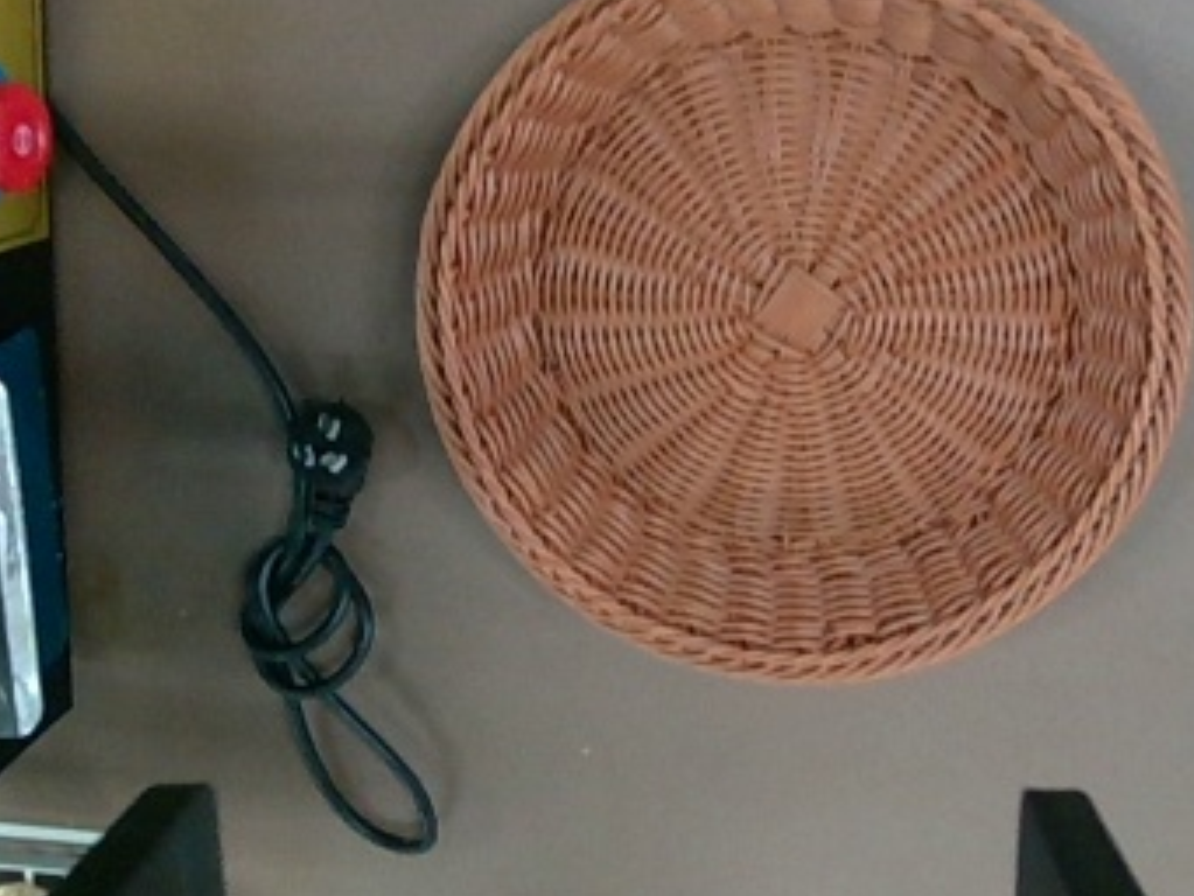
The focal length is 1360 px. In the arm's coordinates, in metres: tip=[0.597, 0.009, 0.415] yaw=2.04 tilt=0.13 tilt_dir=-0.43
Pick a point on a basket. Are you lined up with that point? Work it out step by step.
Basket: pixel (807, 302)
Where the gripper would land: (796, 264)
Offset right in the picture ≈ 0.004 m
Offset up in the picture ≈ -0.016 m
Picture right, in the arm's axes = (cos(yaw), sin(yaw)) = (cos(2.04), sin(2.04)) = (-0.452, 0.892)
Picture up, in the arm's axes = (-sin(yaw), cos(yaw)) = (-0.892, -0.452)
Move = offset right * picture right + offset up * picture up = 0.004 * (-0.452, 0.892) + (-0.016) * (-0.892, -0.452) = (0.012, 0.011) m
Goal = tip + move = (0.597, 0.009) + (0.012, 0.011) = (0.609, 0.020) m
Distance to move = sqrt(0.012^2 + 0.011^2) = 0.016 m
Lined up (within 0.02 m)? 0.016 < 0.02, so yes
